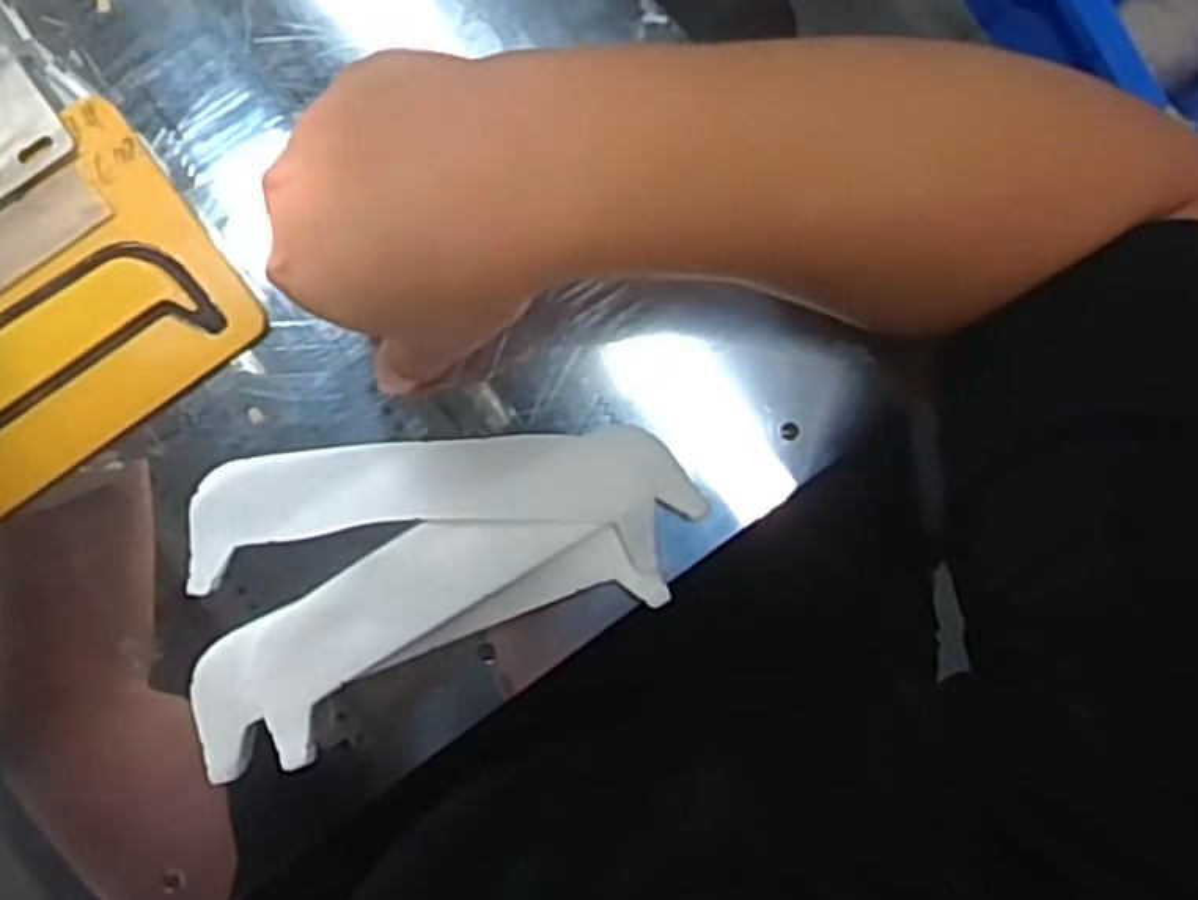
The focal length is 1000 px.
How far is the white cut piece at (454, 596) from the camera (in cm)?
40.6
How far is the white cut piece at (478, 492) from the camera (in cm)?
41.2
